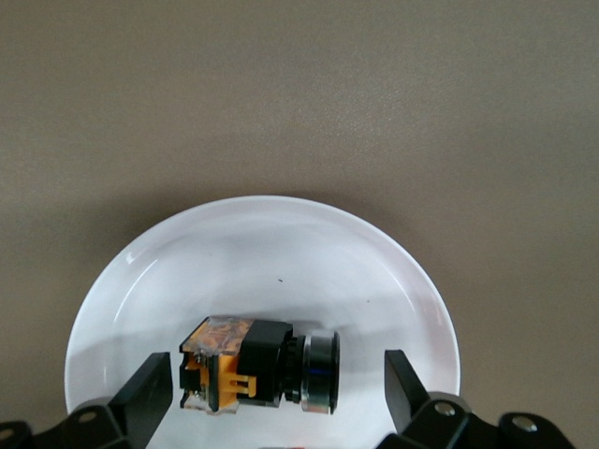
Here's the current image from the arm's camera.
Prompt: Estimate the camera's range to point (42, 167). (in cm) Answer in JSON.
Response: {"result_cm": 16.9}

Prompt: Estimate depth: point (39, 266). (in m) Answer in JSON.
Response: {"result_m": 0.176}

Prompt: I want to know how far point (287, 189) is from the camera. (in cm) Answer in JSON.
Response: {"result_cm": 17.6}

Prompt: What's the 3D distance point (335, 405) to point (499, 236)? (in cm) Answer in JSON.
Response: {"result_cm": 11.7}

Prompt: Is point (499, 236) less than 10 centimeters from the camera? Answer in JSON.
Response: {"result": false}

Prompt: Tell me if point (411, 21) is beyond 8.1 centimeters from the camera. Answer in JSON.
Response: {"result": true}

